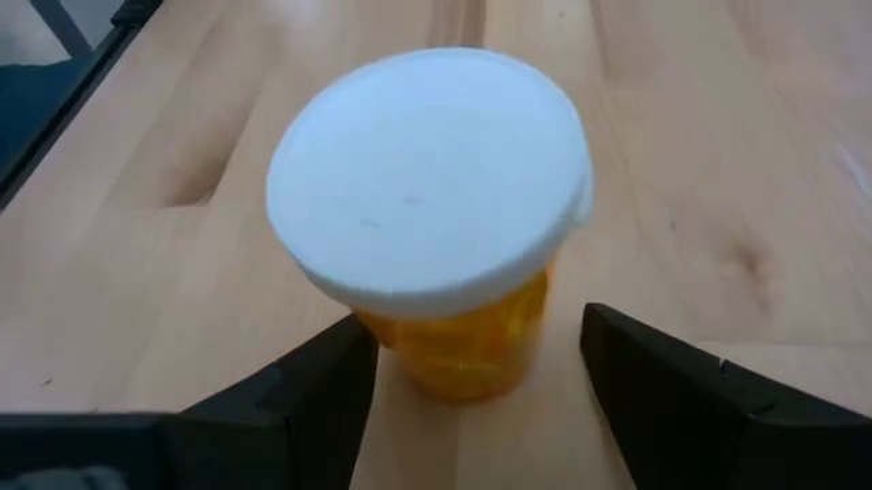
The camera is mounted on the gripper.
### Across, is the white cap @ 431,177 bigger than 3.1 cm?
Yes.

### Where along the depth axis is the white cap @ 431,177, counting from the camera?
About 5.7 cm.

